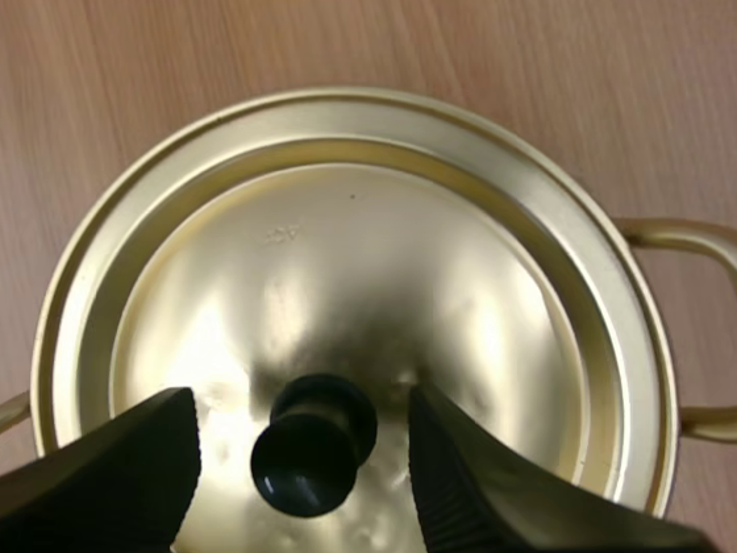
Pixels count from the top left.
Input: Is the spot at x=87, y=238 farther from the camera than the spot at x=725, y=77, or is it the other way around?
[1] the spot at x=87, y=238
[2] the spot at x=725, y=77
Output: [2]
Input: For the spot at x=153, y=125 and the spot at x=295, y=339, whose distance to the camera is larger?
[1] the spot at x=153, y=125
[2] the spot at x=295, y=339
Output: [1]
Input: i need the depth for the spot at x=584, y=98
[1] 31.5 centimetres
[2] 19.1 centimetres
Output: [2]
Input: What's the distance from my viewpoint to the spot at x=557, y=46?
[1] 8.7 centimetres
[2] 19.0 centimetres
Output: [2]
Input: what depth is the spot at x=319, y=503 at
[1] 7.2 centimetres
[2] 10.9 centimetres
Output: [2]
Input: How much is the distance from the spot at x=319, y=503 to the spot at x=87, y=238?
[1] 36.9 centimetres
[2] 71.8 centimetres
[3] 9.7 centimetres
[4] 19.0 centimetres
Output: [3]
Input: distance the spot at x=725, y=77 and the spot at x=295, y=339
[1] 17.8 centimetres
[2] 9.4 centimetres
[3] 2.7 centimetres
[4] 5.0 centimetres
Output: [1]
